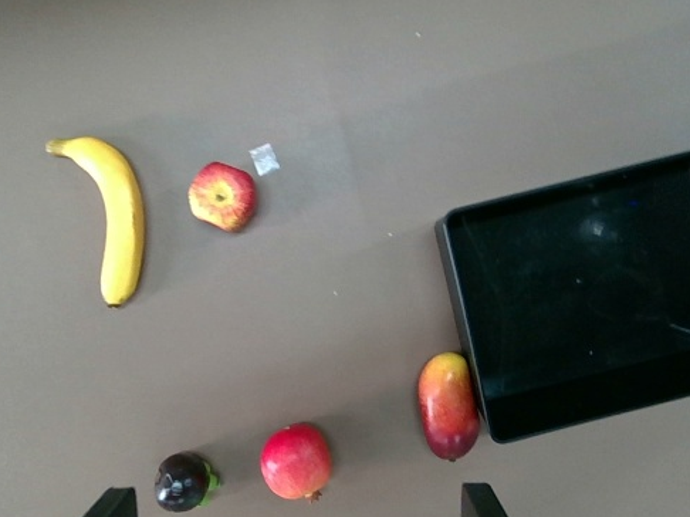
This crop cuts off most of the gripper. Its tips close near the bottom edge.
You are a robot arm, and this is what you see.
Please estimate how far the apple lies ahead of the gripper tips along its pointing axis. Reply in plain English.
40.7 centimetres or so.

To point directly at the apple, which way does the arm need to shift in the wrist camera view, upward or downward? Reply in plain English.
Up from the camera's view.

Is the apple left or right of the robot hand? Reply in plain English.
Left for the apple.

